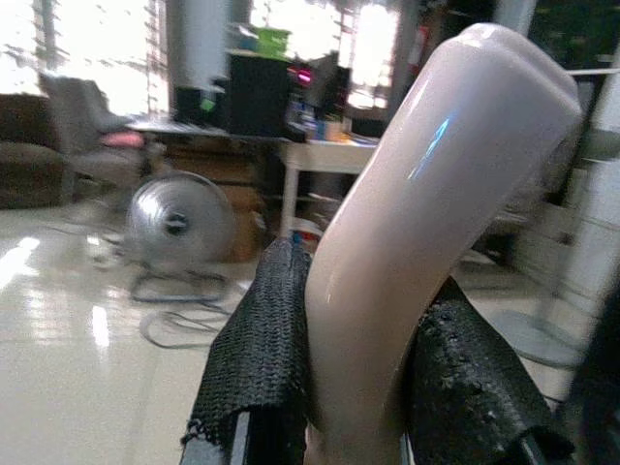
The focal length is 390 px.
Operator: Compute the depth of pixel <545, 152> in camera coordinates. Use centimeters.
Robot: 6.2 cm
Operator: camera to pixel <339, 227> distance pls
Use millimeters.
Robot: 73 mm
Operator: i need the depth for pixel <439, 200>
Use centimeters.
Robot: 6.4 cm
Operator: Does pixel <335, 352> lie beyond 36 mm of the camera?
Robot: yes
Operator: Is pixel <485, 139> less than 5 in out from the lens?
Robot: yes
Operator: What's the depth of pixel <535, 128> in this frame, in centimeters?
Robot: 6.0 cm
